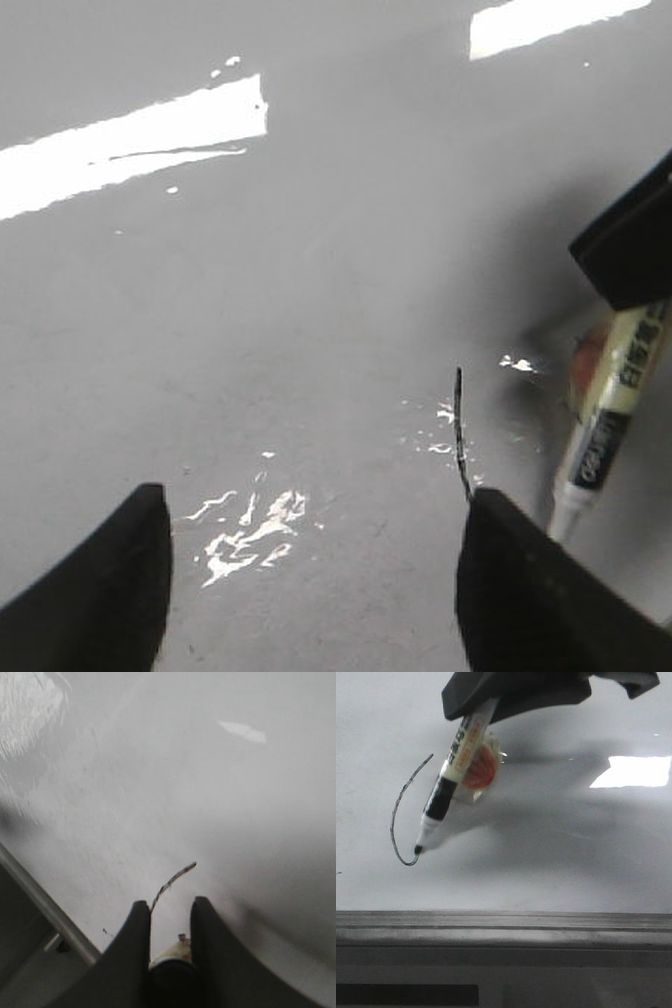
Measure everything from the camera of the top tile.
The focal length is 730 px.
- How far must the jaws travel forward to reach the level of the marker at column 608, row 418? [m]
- ~0.099 m
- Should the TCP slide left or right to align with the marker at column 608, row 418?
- right
